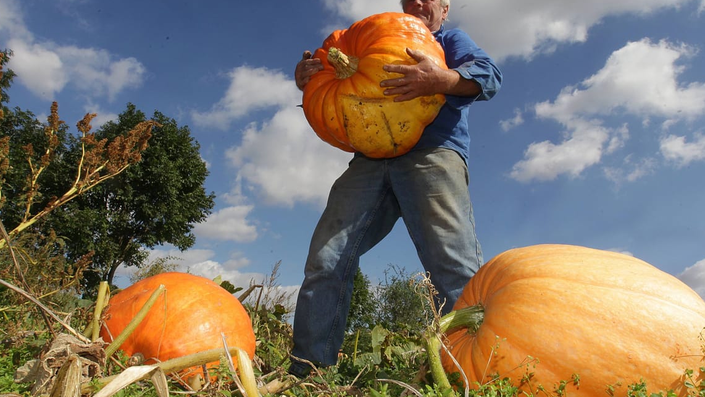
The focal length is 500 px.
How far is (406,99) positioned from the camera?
9.71ft

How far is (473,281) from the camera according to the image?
2520 millimetres

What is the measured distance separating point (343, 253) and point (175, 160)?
23642 millimetres

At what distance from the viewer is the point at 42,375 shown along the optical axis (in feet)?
5.86

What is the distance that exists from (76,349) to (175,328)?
0.86 m

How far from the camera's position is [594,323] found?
1903mm

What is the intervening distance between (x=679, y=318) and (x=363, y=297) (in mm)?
15225

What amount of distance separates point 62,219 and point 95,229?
1.85 meters

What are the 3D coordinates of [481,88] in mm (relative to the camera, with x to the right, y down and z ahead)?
(829, -705, 3163)

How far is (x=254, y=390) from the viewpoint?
1633 millimetres

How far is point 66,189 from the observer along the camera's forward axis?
23.6 meters

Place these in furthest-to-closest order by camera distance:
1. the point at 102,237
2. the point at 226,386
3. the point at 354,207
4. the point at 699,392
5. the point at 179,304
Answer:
1. the point at 102,237
2. the point at 354,207
3. the point at 179,304
4. the point at 226,386
5. the point at 699,392

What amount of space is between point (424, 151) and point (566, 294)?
1.61m

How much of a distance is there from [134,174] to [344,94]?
72.7ft

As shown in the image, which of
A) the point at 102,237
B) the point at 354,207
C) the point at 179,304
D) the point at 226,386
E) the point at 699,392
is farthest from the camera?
the point at 102,237

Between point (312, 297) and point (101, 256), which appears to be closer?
point (312, 297)

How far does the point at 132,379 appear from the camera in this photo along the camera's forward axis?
44.0 inches

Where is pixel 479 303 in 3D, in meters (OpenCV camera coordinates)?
(0.59, 0.49, 2.32)

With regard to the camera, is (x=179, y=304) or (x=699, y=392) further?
(x=179, y=304)

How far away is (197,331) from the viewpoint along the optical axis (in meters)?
2.79

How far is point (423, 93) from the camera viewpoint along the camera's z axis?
294 cm

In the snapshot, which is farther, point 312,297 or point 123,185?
point 123,185

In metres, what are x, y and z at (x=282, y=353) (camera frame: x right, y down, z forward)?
(-0.52, 1.16, 3.80)
